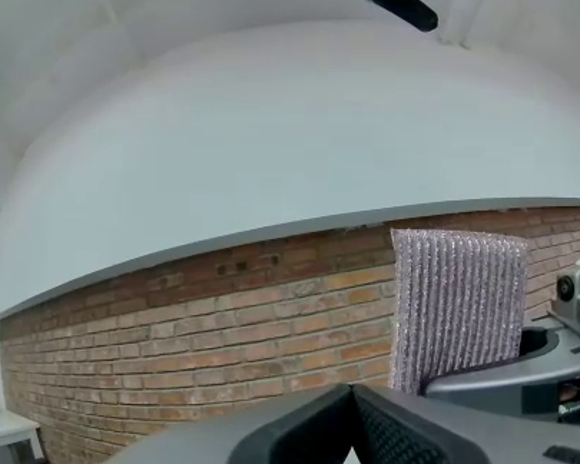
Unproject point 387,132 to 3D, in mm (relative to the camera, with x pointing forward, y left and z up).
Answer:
(769, -349, 400)

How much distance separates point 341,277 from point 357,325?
172 mm

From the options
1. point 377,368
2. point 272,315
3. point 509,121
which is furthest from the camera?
point 509,121

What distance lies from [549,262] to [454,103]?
0.925 metres

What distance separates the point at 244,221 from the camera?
0.689 meters

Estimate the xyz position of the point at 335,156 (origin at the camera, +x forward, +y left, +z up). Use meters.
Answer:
(0.742, -0.148, 0.263)

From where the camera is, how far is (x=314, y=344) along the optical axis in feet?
2.021

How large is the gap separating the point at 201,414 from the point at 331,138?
3.492 feet

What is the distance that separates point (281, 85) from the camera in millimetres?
986

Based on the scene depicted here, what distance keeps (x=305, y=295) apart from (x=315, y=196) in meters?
0.319

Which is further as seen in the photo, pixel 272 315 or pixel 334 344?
pixel 272 315

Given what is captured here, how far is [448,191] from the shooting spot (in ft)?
2.059

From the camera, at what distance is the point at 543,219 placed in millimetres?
650

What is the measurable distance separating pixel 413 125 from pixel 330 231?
561 mm

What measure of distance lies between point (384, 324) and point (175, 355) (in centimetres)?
73.9

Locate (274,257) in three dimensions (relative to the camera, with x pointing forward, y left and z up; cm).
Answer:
(77.4, 5.6, -8.6)

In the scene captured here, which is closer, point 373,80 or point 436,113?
point 436,113

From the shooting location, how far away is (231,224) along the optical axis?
0.693 m

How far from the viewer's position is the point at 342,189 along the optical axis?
68.1 cm

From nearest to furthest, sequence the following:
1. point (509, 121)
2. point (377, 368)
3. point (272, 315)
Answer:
point (377, 368)
point (272, 315)
point (509, 121)

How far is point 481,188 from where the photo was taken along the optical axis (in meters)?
0.616

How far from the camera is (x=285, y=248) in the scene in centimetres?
78.0
